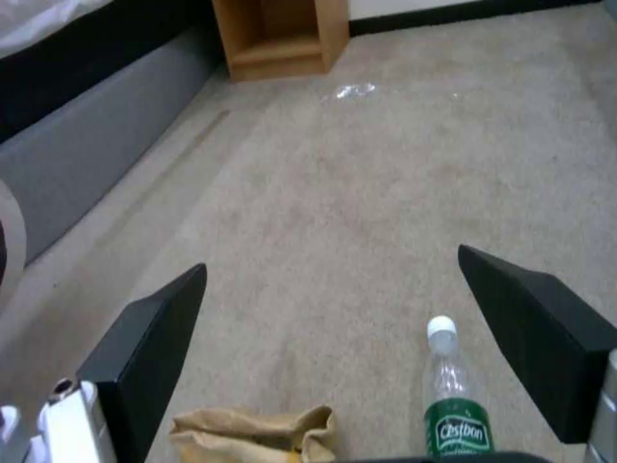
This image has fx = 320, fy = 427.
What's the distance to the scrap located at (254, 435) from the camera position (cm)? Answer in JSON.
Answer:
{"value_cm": 33}
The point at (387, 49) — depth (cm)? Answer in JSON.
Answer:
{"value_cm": 113}
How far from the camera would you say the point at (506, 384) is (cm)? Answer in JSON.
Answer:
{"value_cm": 35}
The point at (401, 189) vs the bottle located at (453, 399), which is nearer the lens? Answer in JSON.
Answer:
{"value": "bottle located at (453, 399)"}
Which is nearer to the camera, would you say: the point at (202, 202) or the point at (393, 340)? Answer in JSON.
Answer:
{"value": "point at (393, 340)"}
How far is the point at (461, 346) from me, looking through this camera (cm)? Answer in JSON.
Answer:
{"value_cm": 38}
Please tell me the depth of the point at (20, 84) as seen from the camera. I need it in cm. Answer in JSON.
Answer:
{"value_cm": 68}
